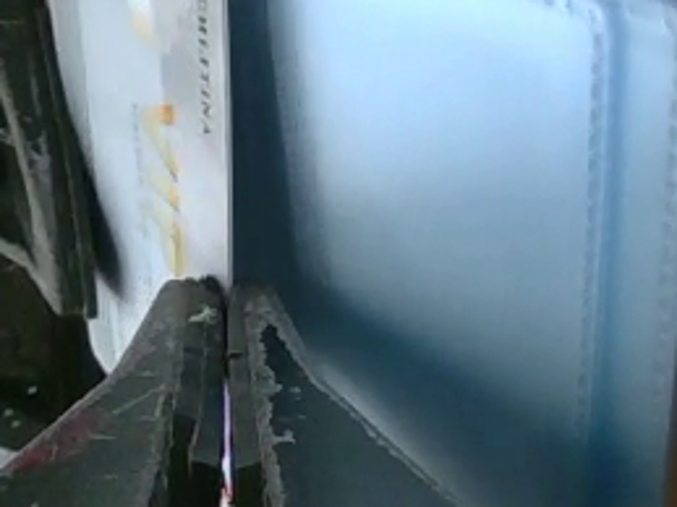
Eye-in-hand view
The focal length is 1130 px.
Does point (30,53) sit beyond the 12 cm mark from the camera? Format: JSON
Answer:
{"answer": true}
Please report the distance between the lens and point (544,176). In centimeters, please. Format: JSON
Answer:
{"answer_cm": 10.0}
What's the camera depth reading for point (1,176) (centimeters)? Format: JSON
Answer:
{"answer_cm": 23.2}
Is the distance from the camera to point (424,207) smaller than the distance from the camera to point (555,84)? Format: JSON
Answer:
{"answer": false}
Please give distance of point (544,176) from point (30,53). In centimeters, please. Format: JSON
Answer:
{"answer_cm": 12.4}
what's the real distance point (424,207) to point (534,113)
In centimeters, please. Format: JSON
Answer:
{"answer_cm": 2.1}
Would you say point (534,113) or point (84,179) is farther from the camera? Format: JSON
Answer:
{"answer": "point (84,179)"}
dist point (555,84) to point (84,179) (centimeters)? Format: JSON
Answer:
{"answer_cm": 11.1}
